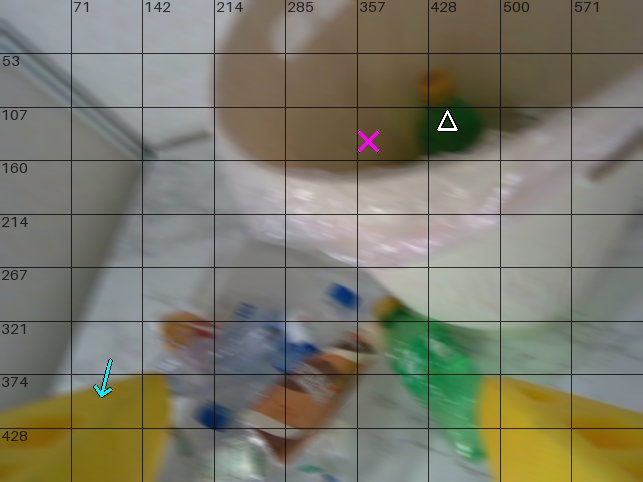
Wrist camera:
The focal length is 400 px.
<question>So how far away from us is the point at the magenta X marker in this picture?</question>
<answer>40.5 cm</answer>
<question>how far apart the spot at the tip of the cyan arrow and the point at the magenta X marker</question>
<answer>36.5 cm</answer>
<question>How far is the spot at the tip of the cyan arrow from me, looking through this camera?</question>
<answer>7.8 cm</answer>
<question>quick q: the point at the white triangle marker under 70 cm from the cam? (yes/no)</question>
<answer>yes</answer>
